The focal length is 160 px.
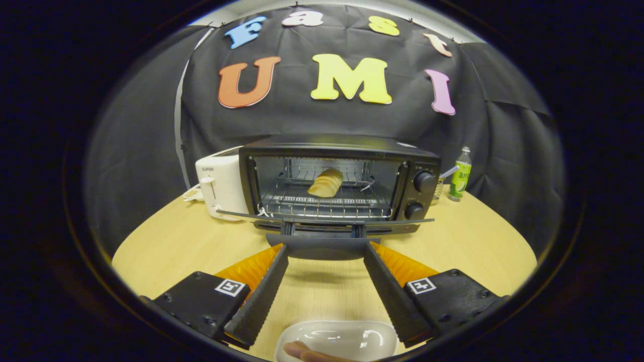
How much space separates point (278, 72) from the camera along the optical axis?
1.744ft

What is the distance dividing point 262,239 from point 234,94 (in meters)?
0.71

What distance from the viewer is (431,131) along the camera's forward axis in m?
0.61

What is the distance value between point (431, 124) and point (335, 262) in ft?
2.50

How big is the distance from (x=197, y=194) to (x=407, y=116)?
2.875 ft

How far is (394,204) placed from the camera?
0.866 feet

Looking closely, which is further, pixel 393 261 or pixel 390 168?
pixel 390 168

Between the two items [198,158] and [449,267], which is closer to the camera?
[449,267]

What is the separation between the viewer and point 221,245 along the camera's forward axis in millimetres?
257

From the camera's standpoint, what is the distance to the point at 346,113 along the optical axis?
60.1cm

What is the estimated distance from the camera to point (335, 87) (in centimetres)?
57.1

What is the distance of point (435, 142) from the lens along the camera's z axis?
634mm

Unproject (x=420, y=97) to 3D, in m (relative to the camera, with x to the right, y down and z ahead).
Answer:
(0.440, -0.479, 0.561)

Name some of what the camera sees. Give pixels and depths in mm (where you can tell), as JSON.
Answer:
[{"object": "wire rack", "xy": [327, 203]}, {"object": "black toaster oven", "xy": [336, 149], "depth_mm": 220}, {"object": "green bottle", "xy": [460, 176], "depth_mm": 406}, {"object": "empty white dish", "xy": [347, 339]}, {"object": "wooden table", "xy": [171, 241]}, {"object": "white toaster", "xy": [219, 186], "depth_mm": 286}]

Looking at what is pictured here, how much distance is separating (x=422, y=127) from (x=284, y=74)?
67.4 centimetres

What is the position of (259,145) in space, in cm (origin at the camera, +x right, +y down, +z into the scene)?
(-10.4, -7.7, 23.7)

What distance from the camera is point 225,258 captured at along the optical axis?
22.7cm

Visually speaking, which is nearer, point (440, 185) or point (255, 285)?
point (255, 285)
